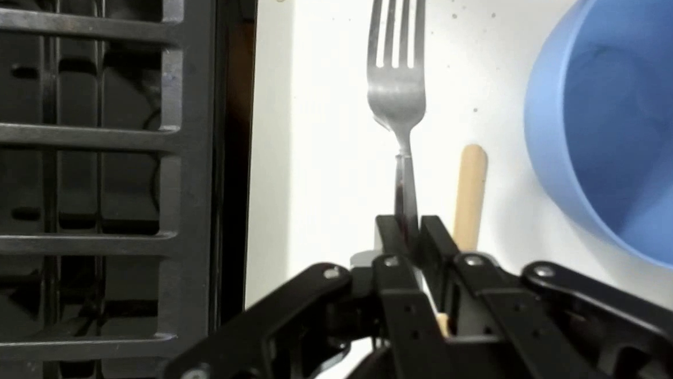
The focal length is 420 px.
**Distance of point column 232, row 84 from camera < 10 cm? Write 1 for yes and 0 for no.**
0

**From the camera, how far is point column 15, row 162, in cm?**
23.6

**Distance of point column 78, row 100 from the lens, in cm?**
23.3

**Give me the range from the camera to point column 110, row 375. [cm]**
23.9

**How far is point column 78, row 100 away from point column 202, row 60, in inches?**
3.3

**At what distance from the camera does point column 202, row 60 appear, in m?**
0.203

